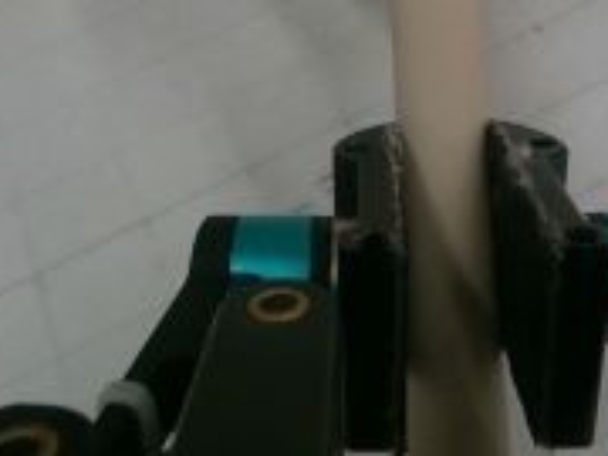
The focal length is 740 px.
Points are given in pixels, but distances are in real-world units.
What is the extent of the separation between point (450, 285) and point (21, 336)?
9.6 centimetres

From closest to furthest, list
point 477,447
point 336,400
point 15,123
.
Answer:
point 336,400, point 477,447, point 15,123

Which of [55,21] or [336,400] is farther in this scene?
[55,21]

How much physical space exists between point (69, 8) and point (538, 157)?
0.14m

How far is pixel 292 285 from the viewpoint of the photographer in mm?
73

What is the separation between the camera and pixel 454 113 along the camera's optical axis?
10.3 cm

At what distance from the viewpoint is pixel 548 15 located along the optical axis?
159mm

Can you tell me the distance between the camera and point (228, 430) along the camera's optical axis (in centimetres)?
5.6

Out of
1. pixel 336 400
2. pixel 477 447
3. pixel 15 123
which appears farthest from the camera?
pixel 15 123

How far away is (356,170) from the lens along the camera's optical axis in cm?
9.0

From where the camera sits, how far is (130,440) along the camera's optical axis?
0.217 ft

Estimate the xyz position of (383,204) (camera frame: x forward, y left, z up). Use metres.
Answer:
(0.081, -0.009, 0.003)

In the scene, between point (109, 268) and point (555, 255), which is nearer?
point (555, 255)

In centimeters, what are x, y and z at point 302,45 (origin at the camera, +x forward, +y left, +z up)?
(16.9, 0.0, 4.3)

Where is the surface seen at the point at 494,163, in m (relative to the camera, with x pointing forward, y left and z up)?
(0.095, -0.025, 0.008)

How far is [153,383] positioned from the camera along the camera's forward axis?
0.242 ft

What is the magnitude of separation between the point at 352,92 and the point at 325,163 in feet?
0.06

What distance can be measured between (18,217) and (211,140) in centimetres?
4.4

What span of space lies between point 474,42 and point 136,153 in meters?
0.08

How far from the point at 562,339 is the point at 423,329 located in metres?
0.02

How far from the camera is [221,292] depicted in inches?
3.22

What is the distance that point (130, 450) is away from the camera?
0.216 ft

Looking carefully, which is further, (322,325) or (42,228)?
(42,228)
